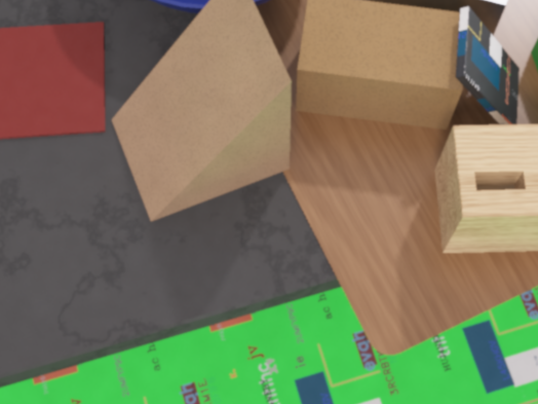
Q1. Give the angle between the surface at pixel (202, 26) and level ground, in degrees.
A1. 51

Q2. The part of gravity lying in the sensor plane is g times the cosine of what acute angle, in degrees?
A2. 69

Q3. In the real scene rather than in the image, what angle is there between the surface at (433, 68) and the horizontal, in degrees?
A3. 0

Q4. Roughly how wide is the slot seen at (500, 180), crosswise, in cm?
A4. 1.2

